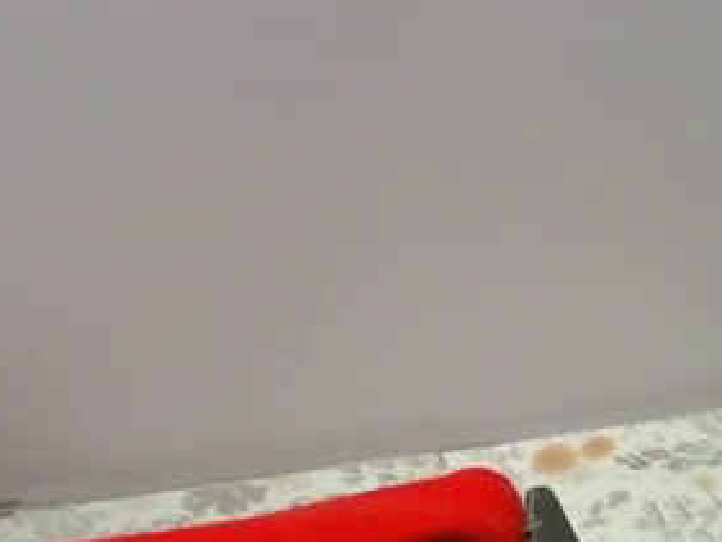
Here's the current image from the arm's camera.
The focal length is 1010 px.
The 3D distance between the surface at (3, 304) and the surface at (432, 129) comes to 39.7 centimeters.
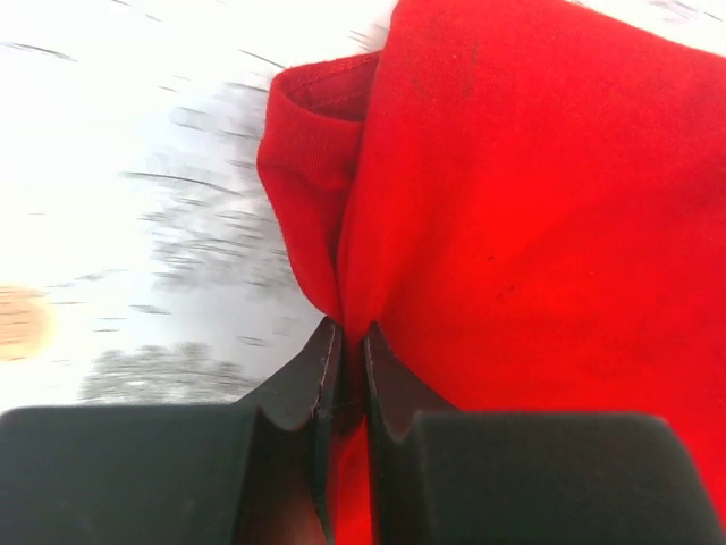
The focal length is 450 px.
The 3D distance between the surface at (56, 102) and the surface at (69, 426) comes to 13.5 centimeters.
